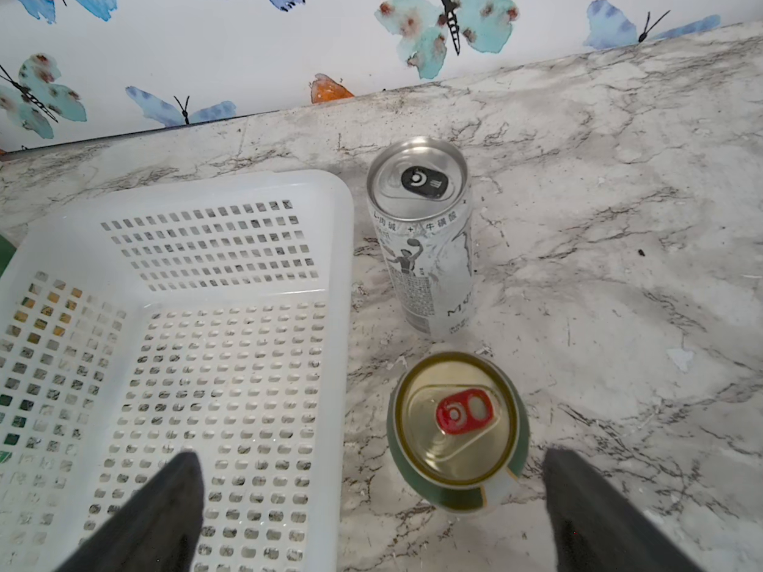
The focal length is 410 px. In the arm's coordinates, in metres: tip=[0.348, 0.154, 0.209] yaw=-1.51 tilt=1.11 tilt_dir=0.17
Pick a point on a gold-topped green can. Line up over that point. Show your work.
Gold-topped green can: pixel (456, 423)
Spot straight below the gripper: (434, 534)
Offset right in the picture: about 0.022 m
Offset up in the picture: about 0.032 m
Picture right, in the arm's axes = (cos(yaw), sin(yaw)) = (cos(-1.51), sin(-1.51)) = (0.061, -0.998)
Picture up, in the arm's axes = (-sin(yaw), cos(yaw)) = (0.998, 0.061)
Move = offset right * picture right + offset up * picture up = 0.022 * (0.061, -0.998) + 0.032 * (0.998, 0.061) = (0.033, -0.020) m
Goal = tip + move = (0.348, 0.154) + (0.033, -0.020) = (0.381, 0.134) m
Length of the move = sqrt(0.033^2 + (-0.020)^2) = 0.039 m
Lined up before the move (within 0.02 m)? 0.039 >= 0.02, so no
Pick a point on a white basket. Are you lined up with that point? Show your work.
White basket: pixel (159, 337)
Spot straight below the gripper: (434, 534)
Offset right in the picture: about -0.229 m
Offset up in the picture: about 0.136 m
Picture right, in the arm's axes = (cos(yaw), sin(yaw)) = (cos(-1.51), sin(-1.51)) = (0.061, -0.998)
Picture up, in the arm's axes = (-sin(yaw), cos(yaw)) = (0.998, 0.061)
Move = offset right * picture right + offset up * picture up = -0.229 * (0.061, -0.998) + 0.136 * (0.998, 0.061) = (0.122, 0.237) m
Goal = tip + move = (0.348, 0.154) + (0.122, 0.237) = (0.470, 0.391) m
Length of the move = sqrt(0.122^2 + 0.237^2) = 0.267 m
Lined up (within 0.02 m)? 0.267 >= 0.02, so no
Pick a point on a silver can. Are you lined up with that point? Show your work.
Silver can: pixel (419, 184)
Spot straight below the gripper: (434, 534)
Offset right in the picture: about 0.016 m (measured parallel to the ground, though from here the point appears left of the landing spot)
Offset up in the picture: about 0.133 m
Picture right, in the arm's axes = (cos(yaw), sin(yaw)) = (cos(-1.51), sin(-1.51)) = (0.061, -0.998)
Picture up, in the arm's axes = (-sin(yaw), cos(yaw)) = (0.998, 0.061)
Move = offset right * picture right + offset up * picture up = 0.016 * (0.061, -0.998) + 0.133 * (0.998, 0.061) = (0.134, -0.008) m
Goal = tip + move = (0.348, 0.154) + (0.134, -0.008) = (0.482, 0.146) m
Length of the move = sqrt(0.134^2 + (-0.008)^2) = 0.134 m
Lined up (within 0.02 m)? 0.134 >= 0.02, so no
